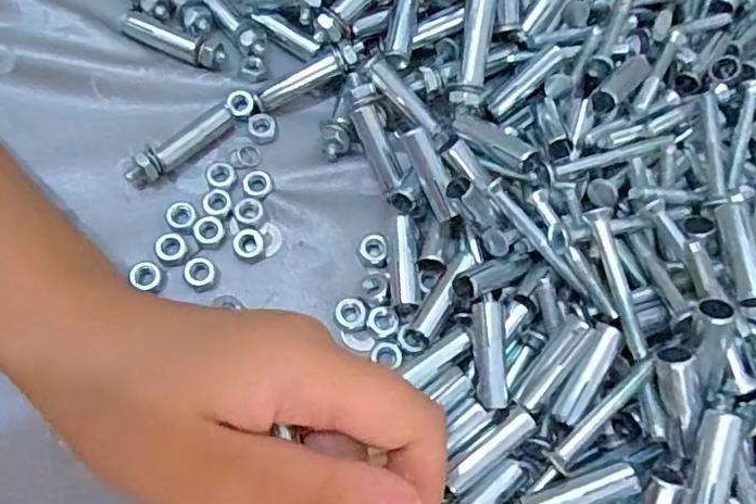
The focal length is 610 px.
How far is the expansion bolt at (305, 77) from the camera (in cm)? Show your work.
Edge pixels: (260, 109), (357, 49)
Actual size ≈ 5.3 cm
Apparent size = √((357 - 260)² + (109 - 49)²) = 114 px
Depth = focal length × actual size / apparent size = 610 × 5.3 / 114 = 28.4 cm
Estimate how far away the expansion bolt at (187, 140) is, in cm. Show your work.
Edge pixels: (128, 181), (257, 96)
Actual size ≈ 6.9 cm
Apparent size = √((257 - 128)² + (181 - 96)²) = 154 px
Depth = focal length × actual size / apparent size = 610 × 6.9 / 154 = 27.3 cm
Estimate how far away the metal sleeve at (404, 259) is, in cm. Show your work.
Edge pixels: (398, 214), (406, 316)
Actual size ≈ 4.3 cm
Apparent size = √((406 - 398)² + (316 - 214)²) = 102 px
Depth = focal length × actual size / apparent size = 610 × 4.3 / 102 = 25.7 cm
